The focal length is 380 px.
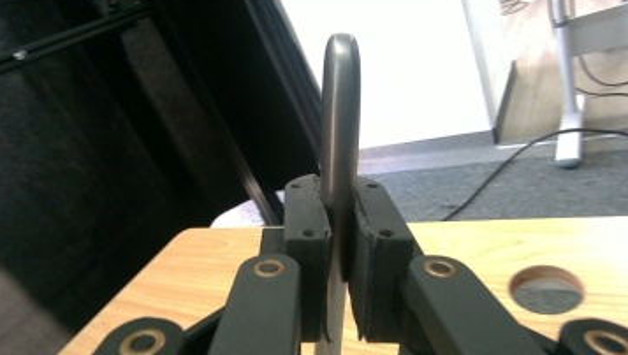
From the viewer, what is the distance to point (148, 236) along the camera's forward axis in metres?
1.374

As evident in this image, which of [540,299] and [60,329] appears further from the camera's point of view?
[60,329]

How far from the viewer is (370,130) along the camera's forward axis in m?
1.972

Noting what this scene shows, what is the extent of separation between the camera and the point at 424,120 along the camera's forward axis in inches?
70.41

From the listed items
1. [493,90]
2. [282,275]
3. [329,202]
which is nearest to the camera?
[282,275]

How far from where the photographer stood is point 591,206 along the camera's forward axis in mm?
1156

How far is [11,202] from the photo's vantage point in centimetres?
104.6

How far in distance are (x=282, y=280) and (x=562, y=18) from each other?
169.4cm

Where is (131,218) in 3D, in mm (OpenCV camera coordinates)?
(-647, 147, 1322)

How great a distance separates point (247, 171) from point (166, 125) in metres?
0.372

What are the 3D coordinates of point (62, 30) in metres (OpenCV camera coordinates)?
(-0.796, -0.465, 1.179)

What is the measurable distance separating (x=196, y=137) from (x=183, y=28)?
16.43 inches

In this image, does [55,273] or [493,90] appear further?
[493,90]

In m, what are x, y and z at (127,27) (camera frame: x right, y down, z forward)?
(-0.660, -0.532, 1.331)

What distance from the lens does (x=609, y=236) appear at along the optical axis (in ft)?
1.037

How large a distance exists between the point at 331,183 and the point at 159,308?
1.591 feet

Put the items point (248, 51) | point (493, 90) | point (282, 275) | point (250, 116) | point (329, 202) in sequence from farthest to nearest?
point (493, 90) → point (250, 116) → point (248, 51) → point (329, 202) → point (282, 275)

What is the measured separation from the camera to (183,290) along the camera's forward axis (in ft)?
1.659

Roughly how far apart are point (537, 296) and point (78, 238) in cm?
127.6

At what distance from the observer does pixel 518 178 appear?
140.2cm

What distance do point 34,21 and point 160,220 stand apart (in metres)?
0.748

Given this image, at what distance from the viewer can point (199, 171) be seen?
157.6 cm

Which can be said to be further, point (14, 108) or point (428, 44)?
point (428, 44)
